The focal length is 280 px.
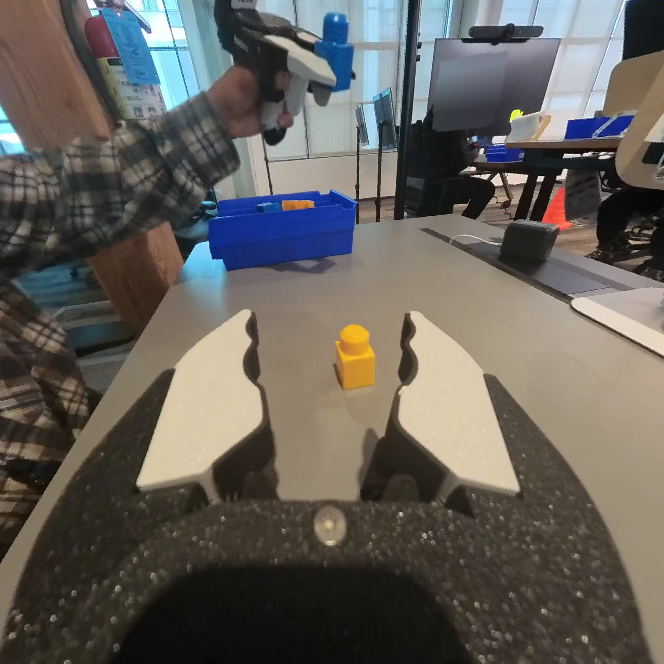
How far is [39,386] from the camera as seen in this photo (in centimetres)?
29.6

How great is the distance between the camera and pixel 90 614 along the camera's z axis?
39 millimetres

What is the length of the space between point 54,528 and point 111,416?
26.7cm

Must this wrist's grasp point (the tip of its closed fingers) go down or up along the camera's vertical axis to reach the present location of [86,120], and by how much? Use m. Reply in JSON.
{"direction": "up", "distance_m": 0.434}

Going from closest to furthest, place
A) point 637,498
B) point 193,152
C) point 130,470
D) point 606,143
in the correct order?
point 130,470 < point 637,498 < point 193,152 < point 606,143

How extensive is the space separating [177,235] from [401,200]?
1702 mm

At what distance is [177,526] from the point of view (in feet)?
0.159

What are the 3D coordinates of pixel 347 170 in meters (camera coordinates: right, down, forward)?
(0.267, -2.810, 4.841)

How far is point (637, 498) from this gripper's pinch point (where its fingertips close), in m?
0.233

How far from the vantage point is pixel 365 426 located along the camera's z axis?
23.9 centimetres

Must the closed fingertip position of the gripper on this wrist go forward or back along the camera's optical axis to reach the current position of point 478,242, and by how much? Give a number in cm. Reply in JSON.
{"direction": "forward", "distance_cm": 47.4}

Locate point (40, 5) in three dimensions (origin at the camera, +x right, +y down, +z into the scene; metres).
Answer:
(-0.515, -0.578, 0.493)

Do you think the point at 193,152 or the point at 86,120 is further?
the point at 86,120

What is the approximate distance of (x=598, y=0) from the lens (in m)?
4.376

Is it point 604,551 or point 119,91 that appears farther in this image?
point 119,91

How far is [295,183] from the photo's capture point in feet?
15.677

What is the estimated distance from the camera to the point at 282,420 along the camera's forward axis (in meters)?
0.249

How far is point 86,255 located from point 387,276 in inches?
18.46

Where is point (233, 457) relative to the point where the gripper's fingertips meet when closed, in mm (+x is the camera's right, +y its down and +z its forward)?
(-23, 38, -79)

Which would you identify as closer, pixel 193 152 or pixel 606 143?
pixel 193 152

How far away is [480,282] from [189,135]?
475 mm

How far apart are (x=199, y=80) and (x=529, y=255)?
191.10 inches

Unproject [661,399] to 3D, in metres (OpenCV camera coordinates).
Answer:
(0.288, 0.059, 0.243)

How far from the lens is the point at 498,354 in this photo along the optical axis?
12.00 inches

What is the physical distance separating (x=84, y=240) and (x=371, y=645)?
518mm

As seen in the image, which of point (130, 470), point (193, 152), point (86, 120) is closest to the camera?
point (130, 470)

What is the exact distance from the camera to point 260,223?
0.516 meters
